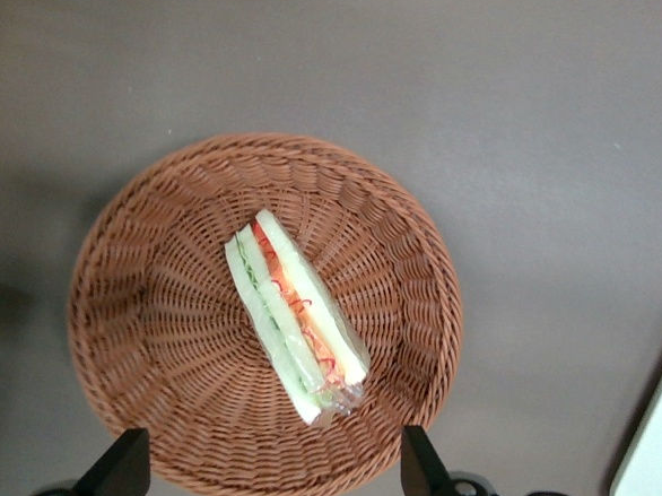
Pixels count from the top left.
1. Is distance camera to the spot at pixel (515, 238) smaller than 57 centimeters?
Yes
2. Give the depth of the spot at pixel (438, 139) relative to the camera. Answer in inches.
Estimated at 14.3 inches.
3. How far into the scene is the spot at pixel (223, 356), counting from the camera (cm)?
About 36.8 centimeters.
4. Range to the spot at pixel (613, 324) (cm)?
I'd estimate 39.6 centimeters.
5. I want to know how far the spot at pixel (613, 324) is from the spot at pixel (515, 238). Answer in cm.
12.8 centimeters or so.
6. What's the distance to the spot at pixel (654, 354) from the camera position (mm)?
Somewhere near 402 millimeters.
